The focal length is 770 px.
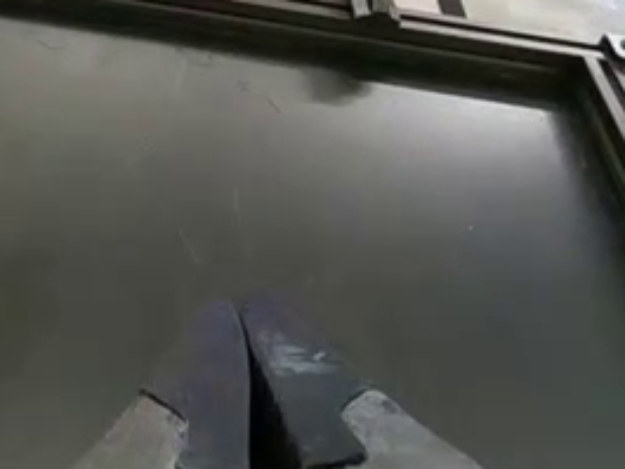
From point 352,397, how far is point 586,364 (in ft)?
0.771

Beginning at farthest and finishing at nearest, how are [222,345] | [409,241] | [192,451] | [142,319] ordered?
[409,241]
[142,319]
[222,345]
[192,451]

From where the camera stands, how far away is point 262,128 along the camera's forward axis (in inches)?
13.53

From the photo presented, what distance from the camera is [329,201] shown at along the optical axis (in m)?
0.320

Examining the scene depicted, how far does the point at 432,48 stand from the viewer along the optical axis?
0.408 metres

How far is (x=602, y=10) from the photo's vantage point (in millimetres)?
2397

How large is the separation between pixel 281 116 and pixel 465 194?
86 mm

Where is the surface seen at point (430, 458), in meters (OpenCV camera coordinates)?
(0.009, 0.018, 0.066)

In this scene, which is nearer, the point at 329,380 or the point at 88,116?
the point at 329,380

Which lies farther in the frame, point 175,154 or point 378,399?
point 175,154

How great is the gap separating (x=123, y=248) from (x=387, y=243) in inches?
4.07

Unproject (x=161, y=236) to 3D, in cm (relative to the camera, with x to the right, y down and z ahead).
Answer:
(-5.7, 0.1, 28.4)

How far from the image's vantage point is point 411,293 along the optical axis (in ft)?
0.970

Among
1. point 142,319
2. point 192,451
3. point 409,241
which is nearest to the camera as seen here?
point 192,451

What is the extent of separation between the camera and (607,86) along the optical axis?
15.81 inches

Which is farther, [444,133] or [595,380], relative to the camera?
[444,133]

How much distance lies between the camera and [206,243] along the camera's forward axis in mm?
288

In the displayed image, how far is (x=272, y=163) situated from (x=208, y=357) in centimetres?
24.9

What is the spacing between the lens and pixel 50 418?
0.731 ft

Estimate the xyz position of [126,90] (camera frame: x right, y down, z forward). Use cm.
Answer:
(-8.5, -6.6, 34.0)

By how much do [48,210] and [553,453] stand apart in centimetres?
19.0

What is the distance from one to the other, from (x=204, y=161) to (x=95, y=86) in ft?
0.221

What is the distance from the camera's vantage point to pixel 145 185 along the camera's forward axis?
301 mm
